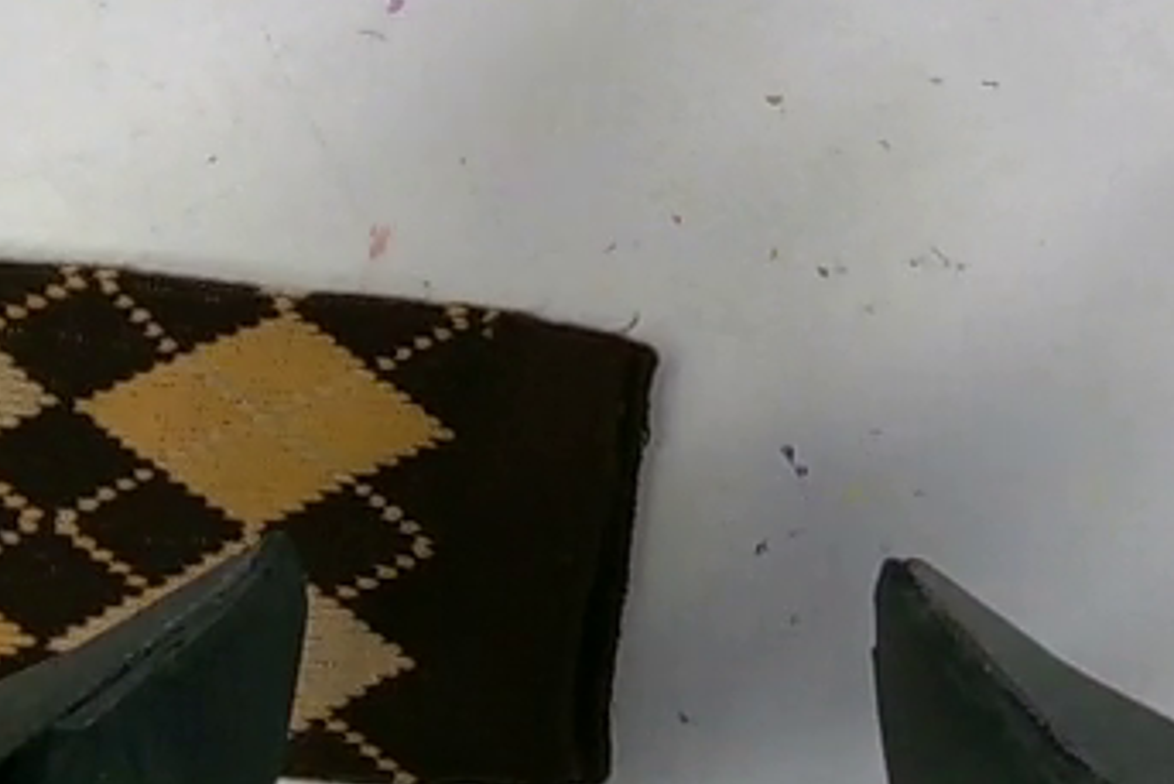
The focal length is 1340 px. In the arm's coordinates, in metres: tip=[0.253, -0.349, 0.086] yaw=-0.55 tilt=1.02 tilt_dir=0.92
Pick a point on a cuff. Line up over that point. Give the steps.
Cuff: at (525, 535)
Where the gripper would land: (536, 588)
Offset right in the image ≈ -0.002 m
Offset up in the image ≈ 0.008 m
Image right, in the arm's axes = (cos(yaw), sin(yaw)) = (cos(-0.55), sin(-0.55)) = (0.853, -0.523)
Image up, in the arm's axes = (-sin(yaw), cos(yaw)) = (0.523, 0.853)
Move = offset right × image right + offset up × image up = -0.002 × (0.853, -0.523) + 0.008 × (0.523, 0.853) = (0.002, 0.008) m
Target = tip + move = (0.253, -0.349) + (0.002, 0.008) = (0.255, -0.341) m
Distance to move = √(0.002² + 0.008²) = 0.008 m
Lined up before the move (within 0.02 m)? 0.008 < 0.02, so yes
